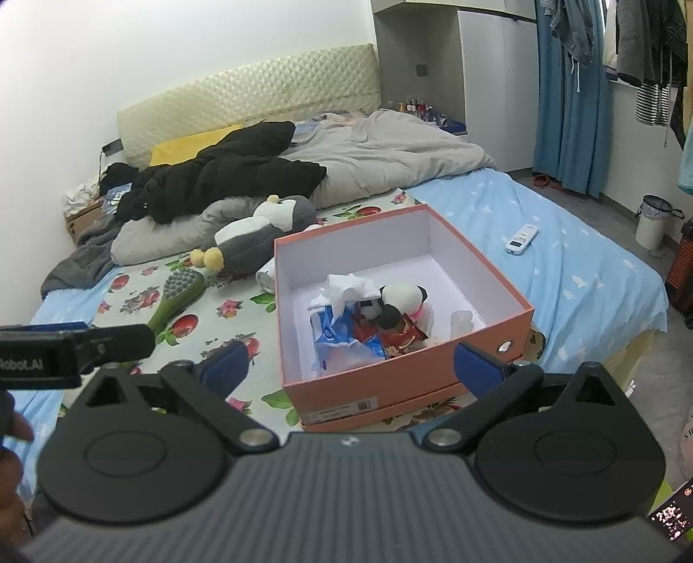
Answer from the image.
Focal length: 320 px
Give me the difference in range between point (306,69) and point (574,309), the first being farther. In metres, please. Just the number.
1.34

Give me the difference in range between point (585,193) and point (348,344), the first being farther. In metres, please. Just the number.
1.47

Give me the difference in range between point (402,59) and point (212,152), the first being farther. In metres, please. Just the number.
0.91

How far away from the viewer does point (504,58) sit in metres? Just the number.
1.63

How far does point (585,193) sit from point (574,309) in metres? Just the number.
2.11

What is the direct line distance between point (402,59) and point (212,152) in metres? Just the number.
1.65

